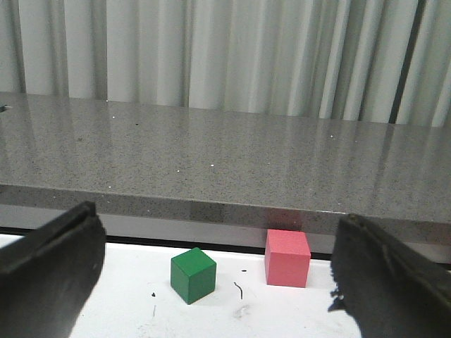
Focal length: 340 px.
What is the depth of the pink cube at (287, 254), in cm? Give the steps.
Real size ≈ 8.2 cm
Edges: (285, 285), (289, 231)
Apparent size = √((289 - 285)² + (285 - 231)²) = 54 px
Distance = focal length · real size / apparent size = 340 · 8.2 / 54 = 51.6 cm
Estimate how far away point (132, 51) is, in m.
1.146
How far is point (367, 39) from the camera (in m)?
1.090
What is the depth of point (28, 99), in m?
1.128
